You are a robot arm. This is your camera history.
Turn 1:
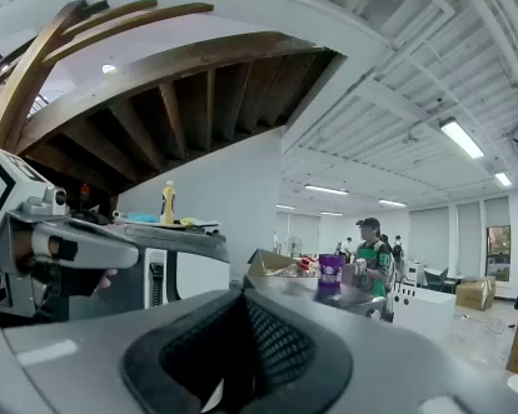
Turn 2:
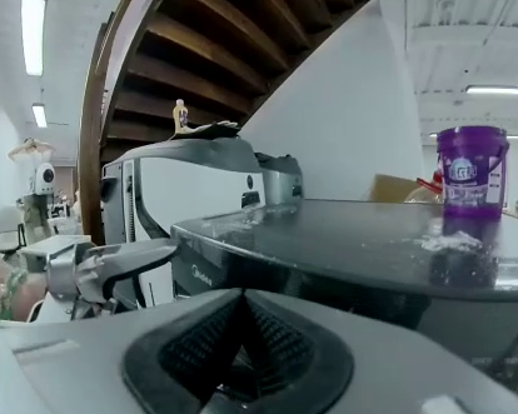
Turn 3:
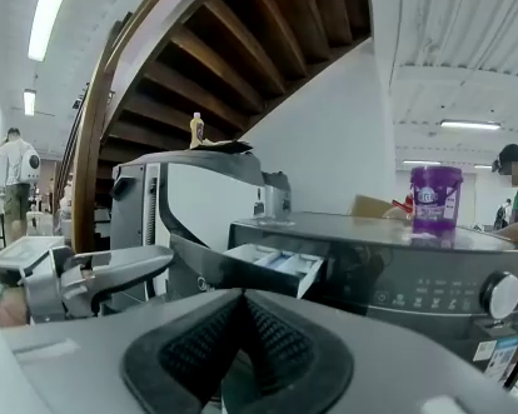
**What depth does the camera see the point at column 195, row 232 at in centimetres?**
61.8

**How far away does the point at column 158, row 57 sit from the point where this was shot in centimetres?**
91.2

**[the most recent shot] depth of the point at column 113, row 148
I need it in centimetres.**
132.6

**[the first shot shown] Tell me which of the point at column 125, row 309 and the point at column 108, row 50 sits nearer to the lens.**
point at column 125, row 309

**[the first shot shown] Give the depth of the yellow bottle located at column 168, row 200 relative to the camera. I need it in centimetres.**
86.7

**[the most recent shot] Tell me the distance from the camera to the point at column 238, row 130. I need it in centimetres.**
195.1

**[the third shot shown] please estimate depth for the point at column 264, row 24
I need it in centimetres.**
98.1

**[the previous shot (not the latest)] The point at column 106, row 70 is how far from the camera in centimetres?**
101.1

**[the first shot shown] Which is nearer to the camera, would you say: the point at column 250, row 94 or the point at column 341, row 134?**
point at column 250, row 94

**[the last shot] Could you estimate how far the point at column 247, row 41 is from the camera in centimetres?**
103.8

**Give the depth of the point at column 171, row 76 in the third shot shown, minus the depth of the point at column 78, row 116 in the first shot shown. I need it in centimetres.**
43.8

